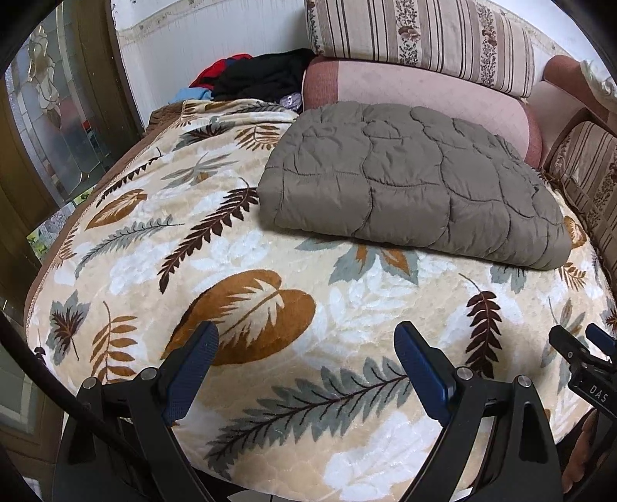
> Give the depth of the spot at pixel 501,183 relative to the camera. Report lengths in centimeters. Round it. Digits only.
23
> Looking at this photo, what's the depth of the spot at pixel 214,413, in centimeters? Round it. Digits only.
18
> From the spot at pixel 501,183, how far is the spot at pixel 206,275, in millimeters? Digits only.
407
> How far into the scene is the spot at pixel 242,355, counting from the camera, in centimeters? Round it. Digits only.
22
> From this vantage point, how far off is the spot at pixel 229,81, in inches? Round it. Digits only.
24
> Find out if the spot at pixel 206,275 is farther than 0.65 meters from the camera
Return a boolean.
False
